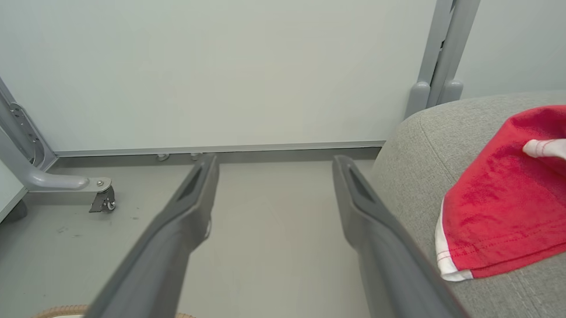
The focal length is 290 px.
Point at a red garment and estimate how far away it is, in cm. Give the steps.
Pixel: (523, 214)
Edge pixels: (519, 113), (565, 250)
Apparent span = √((565 - 519)² + (250 - 113)²) = 145 px
Actual span ≈ 10.9 cm
Depth = focal length × actual span / apparent span = 290 × 10.9 / 145 = 21.8 cm
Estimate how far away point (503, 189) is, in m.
0.231
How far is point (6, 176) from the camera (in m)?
0.633
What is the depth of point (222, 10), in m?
0.548
